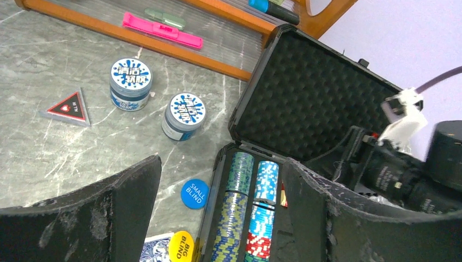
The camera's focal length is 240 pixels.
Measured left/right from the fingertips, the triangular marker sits 9.9 inches to the left.
